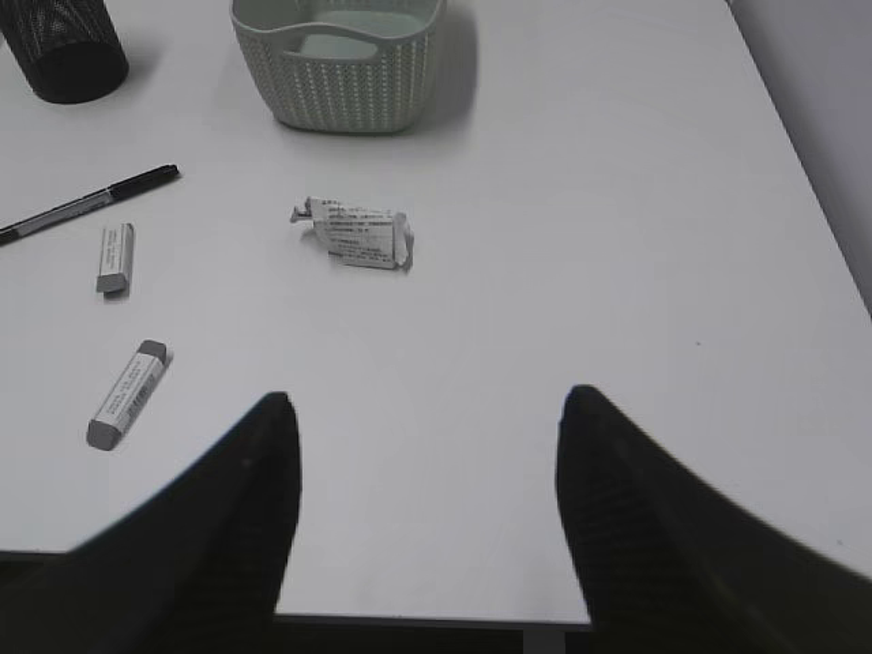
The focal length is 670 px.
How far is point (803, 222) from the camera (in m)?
0.476
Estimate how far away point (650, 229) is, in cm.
47.1
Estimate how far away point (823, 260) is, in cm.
45.4
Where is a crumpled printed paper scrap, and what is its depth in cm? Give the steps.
Pixel: (353, 233)
Edge pixels: (312, 227), (411, 246)
Apparent size = √((411 − 312)² + (246 − 227)²) = 101 px
True size ≈ 6.6 cm
Distance from the camera = focal length × true size ÷ apparent size = 670 × 6.6 ÷ 101 = 43.8 cm
